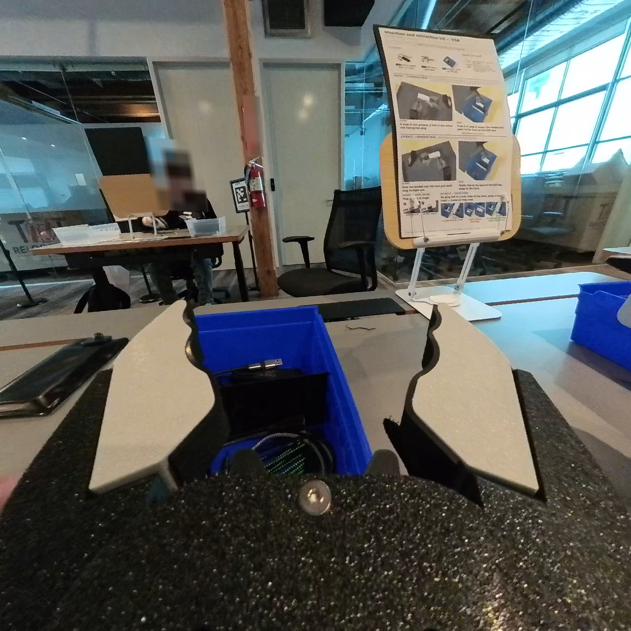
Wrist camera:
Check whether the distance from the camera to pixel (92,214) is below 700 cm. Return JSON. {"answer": true}
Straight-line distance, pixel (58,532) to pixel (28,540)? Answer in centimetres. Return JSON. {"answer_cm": 0.5}
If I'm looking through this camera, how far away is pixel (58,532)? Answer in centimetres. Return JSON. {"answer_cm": 4.7}
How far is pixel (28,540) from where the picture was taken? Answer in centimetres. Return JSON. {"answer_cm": 4.6}
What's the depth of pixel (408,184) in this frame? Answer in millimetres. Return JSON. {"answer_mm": 546}
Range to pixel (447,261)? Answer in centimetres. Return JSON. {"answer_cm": 362.9}
